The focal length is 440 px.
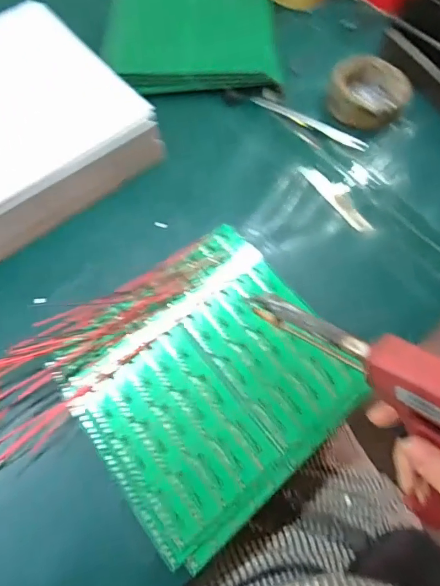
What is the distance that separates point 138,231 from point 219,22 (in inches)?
11.73

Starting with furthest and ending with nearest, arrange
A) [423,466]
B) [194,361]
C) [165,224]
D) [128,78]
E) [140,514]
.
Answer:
1. [128,78]
2. [165,224]
3. [194,361]
4. [140,514]
5. [423,466]

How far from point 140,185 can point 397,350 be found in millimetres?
321

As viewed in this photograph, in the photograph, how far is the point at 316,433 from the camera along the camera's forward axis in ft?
1.272

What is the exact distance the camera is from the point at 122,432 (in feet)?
1.222

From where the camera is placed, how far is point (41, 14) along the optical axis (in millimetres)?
466

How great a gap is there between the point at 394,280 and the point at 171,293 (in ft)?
0.783

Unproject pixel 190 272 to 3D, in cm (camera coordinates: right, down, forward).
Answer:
(-2.9, -2.1, 42.6)

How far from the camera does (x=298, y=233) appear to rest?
480 millimetres

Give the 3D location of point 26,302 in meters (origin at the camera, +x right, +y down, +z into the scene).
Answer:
(-0.190, 0.009, 0.424)

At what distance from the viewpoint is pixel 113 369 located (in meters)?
0.390

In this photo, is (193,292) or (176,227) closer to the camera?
(193,292)

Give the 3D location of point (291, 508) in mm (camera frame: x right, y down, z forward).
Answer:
(71, 215, 482)

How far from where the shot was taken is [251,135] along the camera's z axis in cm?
51.5

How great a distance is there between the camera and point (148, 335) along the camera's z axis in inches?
15.75

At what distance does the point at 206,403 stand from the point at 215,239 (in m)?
0.159

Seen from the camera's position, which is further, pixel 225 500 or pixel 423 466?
pixel 225 500

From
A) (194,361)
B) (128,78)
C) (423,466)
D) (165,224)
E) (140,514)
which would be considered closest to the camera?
(423,466)

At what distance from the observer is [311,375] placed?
40.0 cm

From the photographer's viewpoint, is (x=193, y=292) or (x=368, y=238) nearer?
(x=193, y=292)

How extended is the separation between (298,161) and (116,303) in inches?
10.53

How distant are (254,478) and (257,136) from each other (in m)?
0.363

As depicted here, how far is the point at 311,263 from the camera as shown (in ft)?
1.555
